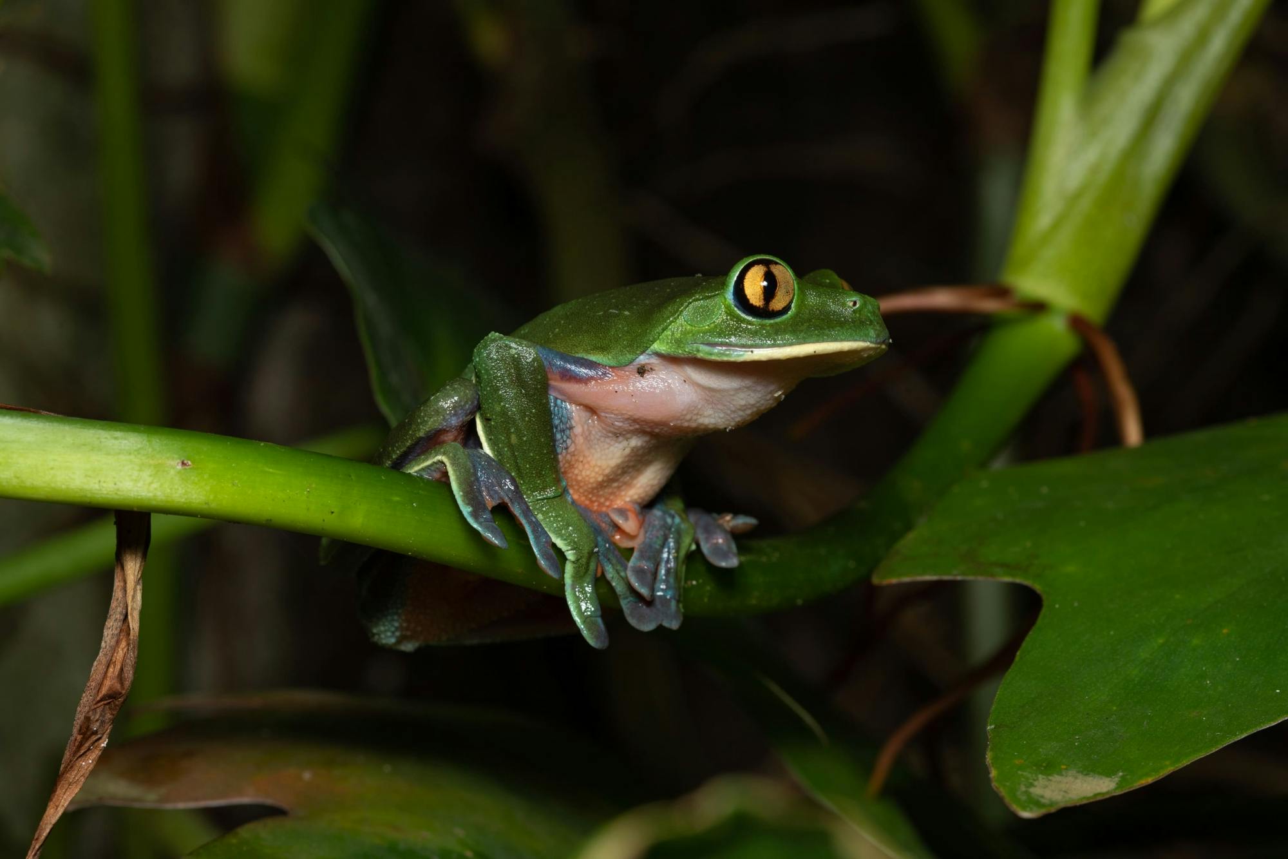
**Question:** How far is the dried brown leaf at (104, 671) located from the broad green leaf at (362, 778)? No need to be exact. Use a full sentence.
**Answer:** The real-world distance between the dried brown leaf at (104, 671) and the broad green leaf at (362, 778) is approximately 0.05 metres.

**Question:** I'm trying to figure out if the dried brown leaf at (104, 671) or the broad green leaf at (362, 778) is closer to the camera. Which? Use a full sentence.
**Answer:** When the dried brown leaf at (104, 671) and the broad green leaf at (362, 778) are compared by distance to the camera, the closer is the dried brown leaf.

